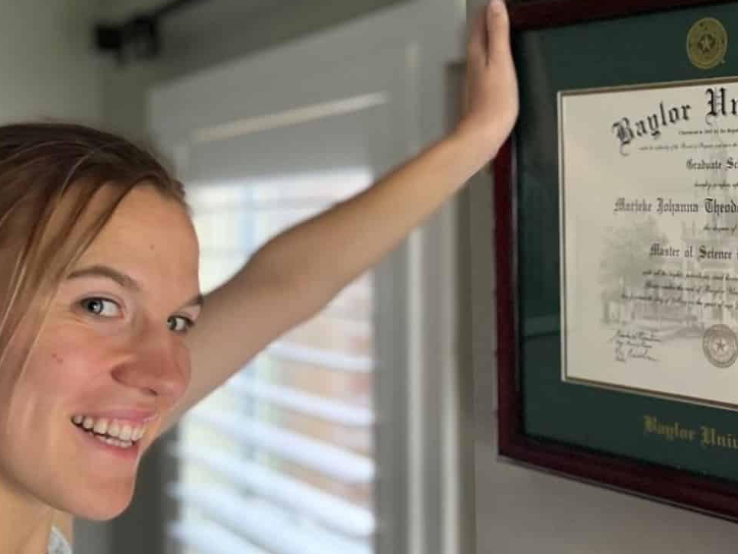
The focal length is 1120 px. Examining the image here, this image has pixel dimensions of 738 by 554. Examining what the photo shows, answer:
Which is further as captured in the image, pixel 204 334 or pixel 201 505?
pixel 201 505

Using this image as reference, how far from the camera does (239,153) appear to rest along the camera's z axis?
2.09m

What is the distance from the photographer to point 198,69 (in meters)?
2.30

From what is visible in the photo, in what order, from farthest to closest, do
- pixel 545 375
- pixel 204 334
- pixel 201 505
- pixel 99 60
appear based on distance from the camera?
pixel 99 60, pixel 201 505, pixel 204 334, pixel 545 375

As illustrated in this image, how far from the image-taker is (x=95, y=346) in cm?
79

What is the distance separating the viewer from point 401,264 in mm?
1600

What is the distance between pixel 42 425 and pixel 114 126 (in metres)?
2.02

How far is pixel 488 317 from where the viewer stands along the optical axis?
880 mm

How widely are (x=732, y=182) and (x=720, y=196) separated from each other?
12 millimetres

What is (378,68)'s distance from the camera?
1637mm

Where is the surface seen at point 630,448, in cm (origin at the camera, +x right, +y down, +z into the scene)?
(17, 11, 71)

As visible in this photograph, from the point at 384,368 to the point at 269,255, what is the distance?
0.57 m

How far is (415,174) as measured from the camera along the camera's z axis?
930 mm

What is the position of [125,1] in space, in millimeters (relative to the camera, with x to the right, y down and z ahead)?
(-546, -620, 2587)

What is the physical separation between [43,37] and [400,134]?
1.37 metres

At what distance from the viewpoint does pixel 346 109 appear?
5.72 feet

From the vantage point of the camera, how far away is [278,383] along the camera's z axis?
6.58 feet

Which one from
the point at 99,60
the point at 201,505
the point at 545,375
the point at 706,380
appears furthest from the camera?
the point at 99,60

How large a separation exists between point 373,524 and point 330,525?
0.10m

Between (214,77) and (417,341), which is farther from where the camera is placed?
(214,77)

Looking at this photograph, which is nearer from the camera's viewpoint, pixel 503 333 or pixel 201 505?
pixel 503 333

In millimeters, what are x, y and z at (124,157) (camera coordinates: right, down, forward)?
(-183, -89, 863)

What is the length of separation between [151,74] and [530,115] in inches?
74.0
